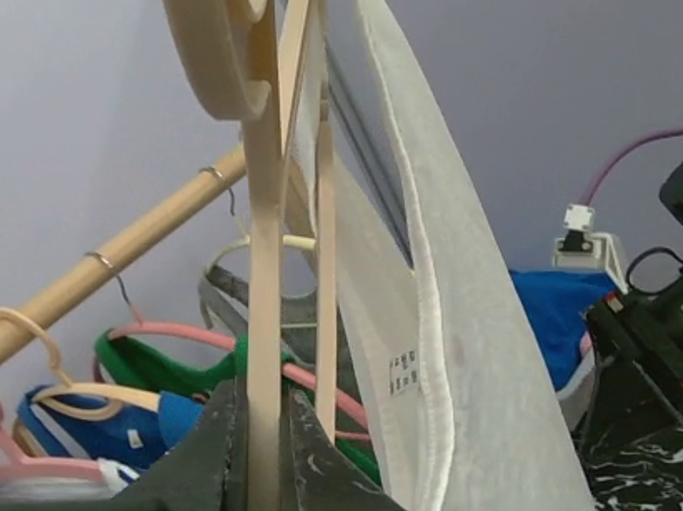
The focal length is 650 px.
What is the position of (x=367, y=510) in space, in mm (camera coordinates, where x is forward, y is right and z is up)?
(78, 3, -31)

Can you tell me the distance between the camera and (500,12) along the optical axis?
0.90 metres

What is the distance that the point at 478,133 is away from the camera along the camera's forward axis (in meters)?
1.01

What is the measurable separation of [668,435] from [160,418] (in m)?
0.68

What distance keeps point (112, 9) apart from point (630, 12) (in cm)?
62.3

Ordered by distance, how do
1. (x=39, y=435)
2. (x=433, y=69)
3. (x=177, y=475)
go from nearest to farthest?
(x=177, y=475), (x=39, y=435), (x=433, y=69)

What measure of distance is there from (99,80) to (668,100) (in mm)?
696

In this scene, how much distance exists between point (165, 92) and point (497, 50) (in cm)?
44.9

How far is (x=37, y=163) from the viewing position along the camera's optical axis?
729mm

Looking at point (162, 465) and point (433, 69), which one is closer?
point (162, 465)

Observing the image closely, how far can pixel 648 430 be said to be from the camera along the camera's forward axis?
1.556 ft

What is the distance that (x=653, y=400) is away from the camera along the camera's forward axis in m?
0.47

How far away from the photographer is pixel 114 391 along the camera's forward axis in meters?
0.48

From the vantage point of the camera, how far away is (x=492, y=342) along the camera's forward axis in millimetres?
217

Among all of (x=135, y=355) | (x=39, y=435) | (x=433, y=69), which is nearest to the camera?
(x=39, y=435)

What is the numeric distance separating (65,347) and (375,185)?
600 millimetres

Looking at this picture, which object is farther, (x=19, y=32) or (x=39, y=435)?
(x=19, y=32)

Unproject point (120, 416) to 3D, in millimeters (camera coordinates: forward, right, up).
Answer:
(516, -184, -134)

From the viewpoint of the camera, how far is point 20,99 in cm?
72.3

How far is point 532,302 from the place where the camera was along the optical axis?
100.2 cm

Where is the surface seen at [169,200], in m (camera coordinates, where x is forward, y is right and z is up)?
(0.576, -0.155, 0.049)

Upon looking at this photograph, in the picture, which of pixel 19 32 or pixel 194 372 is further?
pixel 19 32

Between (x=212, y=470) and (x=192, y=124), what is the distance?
848 mm
